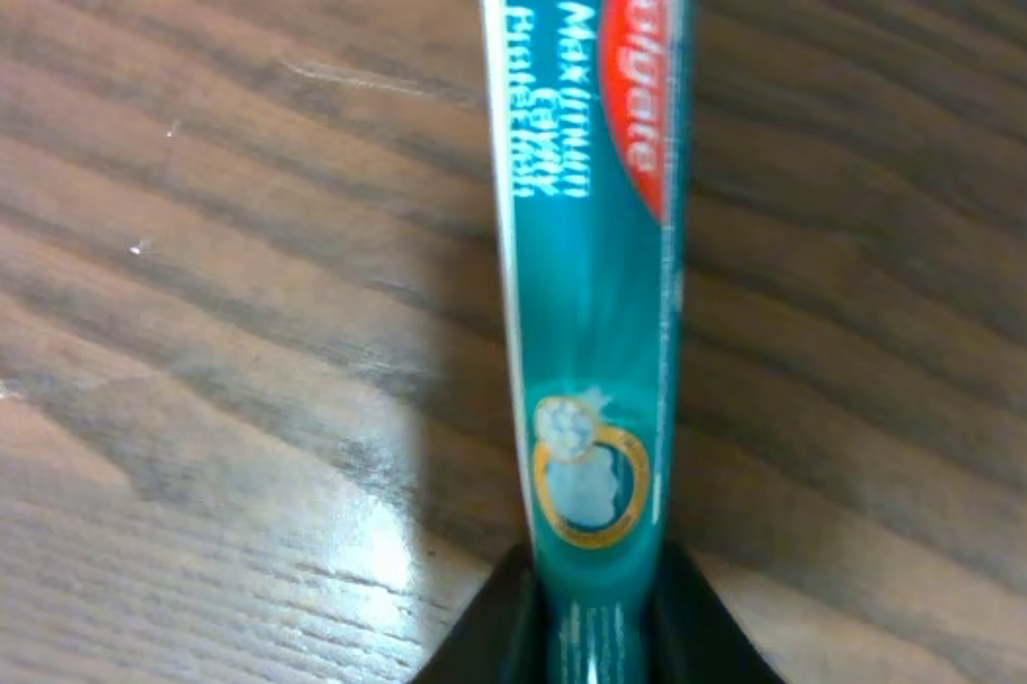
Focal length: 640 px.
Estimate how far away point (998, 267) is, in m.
0.089
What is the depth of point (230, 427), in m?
0.094
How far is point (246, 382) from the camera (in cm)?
9.3
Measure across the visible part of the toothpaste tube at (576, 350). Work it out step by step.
Real size ≈ 1.9 cm
Endpoints: (509, 350), (677, 350)
Size in the image = 677 - 509 = 168 px
